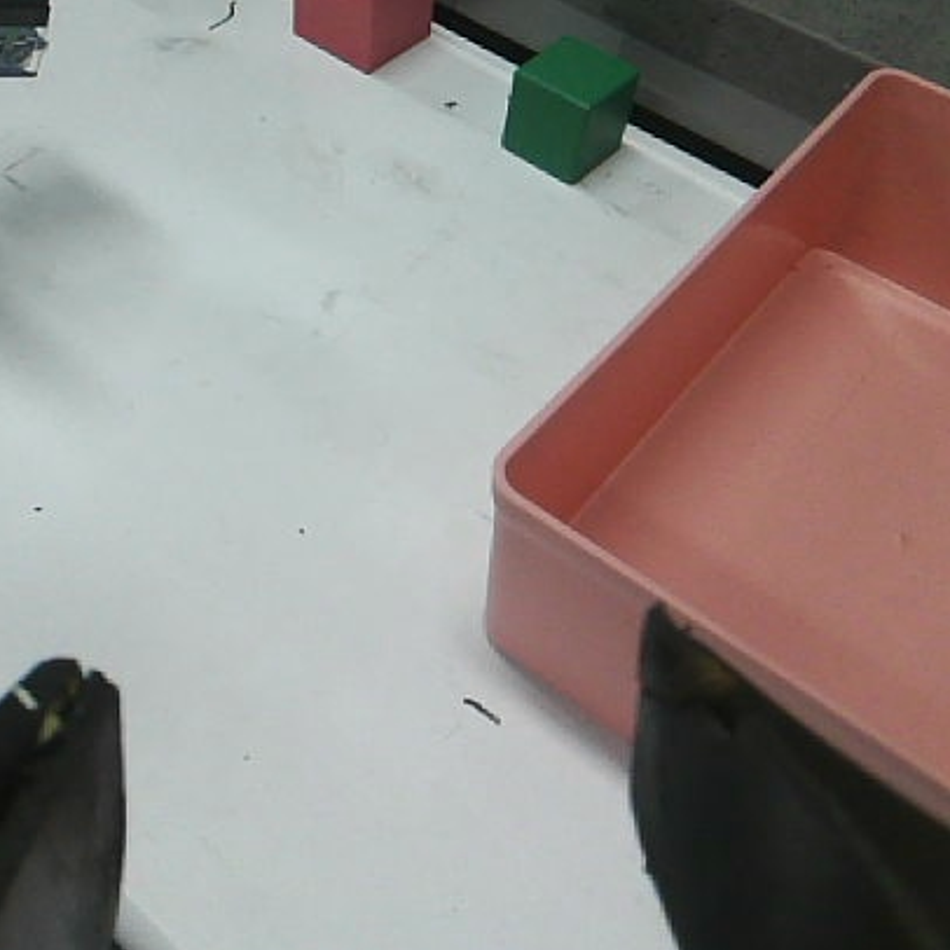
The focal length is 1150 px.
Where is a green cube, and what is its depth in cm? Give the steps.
Pixel: (572, 94)
Endpoints: (538, 165), (597, 48)
Span in pixels = sqrt((597 - 538)**2 + (165 - 48)**2) = 131 px
Actual span ~ 6.6 cm
Distance = focal length * actual span / span in pixels = 1150 * 6.6 / 131 = 57.9 cm
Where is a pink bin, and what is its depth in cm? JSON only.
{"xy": [836, 452], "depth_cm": 50.5}
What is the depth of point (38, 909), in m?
0.092
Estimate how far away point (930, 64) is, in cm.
54.0
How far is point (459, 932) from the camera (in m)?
0.375
